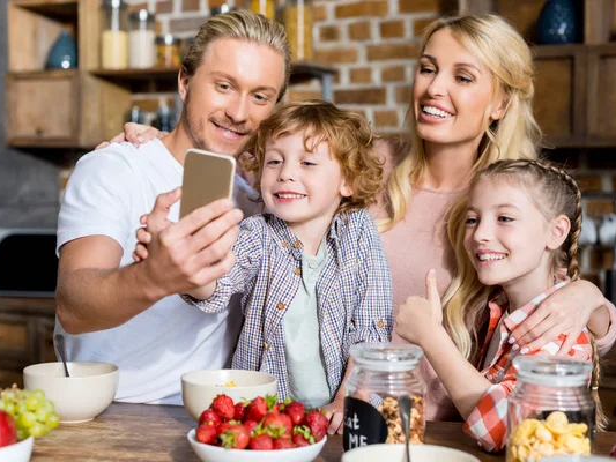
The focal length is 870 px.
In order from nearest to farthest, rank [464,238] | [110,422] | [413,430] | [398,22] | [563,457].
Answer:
[563,457], [413,430], [110,422], [464,238], [398,22]

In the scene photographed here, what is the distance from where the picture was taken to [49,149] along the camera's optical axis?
4.17 metres

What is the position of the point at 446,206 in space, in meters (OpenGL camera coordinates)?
(0.33, 0.06, -2.06)

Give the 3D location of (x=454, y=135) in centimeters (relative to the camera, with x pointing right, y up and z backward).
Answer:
(34, 22, -200)

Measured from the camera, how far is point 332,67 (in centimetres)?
344

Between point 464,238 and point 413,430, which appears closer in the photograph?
point 413,430

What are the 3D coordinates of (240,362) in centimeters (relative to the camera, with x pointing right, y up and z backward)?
(-15, -29, -191)

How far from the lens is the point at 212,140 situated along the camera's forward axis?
2079 mm

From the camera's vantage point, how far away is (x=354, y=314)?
190 cm

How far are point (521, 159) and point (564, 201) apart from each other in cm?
13

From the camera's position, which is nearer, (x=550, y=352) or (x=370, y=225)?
(x=550, y=352)

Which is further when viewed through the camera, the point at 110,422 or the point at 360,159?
the point at 360,159

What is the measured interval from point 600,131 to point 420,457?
196 centimetres

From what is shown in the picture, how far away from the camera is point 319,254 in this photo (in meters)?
1.94

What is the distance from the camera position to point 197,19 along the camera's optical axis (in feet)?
12.5

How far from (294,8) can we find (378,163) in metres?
1.47

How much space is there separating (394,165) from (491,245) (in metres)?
0.56

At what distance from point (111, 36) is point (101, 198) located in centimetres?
206

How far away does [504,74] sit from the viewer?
2.00 metres

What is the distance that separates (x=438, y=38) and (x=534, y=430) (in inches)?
44.0

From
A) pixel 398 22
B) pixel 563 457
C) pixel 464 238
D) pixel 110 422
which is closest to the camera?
pixel 563 457

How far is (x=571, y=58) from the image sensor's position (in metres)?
2.90

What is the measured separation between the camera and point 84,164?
1928 mm
